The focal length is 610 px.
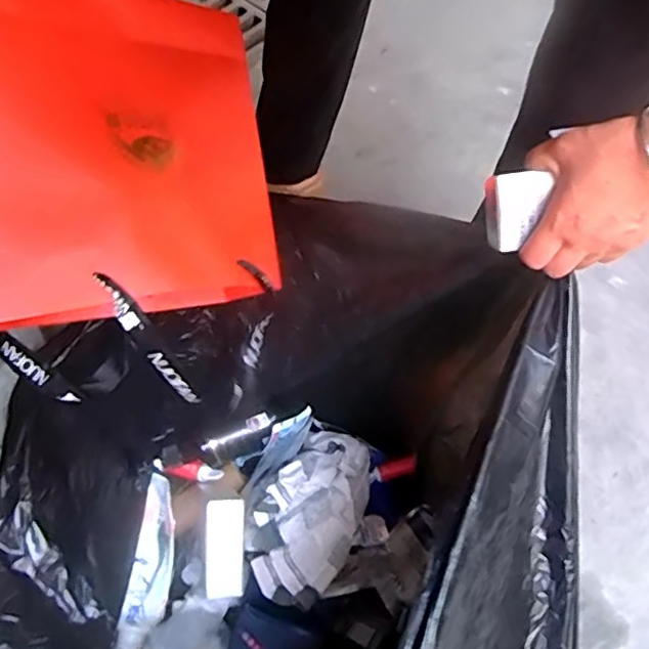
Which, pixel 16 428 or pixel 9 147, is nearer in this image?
pixel 9 147

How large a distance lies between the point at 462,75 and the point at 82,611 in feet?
3.550

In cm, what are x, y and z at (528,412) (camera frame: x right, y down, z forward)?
(13.8, 5.9, 41.6)

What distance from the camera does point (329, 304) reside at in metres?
0.608

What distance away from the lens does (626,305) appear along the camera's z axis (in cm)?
96.9

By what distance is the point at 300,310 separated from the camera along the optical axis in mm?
630

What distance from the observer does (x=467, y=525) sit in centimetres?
37.1

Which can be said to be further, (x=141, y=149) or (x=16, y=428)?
(x=16, y=428)

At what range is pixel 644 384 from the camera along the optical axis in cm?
89.1

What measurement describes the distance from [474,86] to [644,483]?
762mm

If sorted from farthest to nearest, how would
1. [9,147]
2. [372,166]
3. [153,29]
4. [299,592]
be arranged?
[372,166]
[299,592]
[153,29]
[9,147]

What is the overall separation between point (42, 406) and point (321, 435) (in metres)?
0.332

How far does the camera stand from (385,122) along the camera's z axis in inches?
44.25

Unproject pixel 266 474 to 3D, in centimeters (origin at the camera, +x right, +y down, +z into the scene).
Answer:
(-7.0, 18.2, 74.3)

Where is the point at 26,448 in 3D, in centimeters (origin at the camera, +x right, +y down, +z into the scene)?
(-26.8, 11.2, 55.2)

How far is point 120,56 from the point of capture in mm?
487

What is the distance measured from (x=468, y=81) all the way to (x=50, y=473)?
99.6 centimetres

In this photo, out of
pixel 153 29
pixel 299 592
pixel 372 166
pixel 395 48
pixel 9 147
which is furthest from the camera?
pixel 395 48

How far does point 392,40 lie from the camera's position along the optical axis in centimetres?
121.4

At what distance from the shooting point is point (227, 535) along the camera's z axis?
65.6 cm

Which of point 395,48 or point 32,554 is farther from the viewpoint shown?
point 395,48

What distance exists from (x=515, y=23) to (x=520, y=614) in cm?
112.7

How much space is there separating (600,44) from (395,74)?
79.3cm
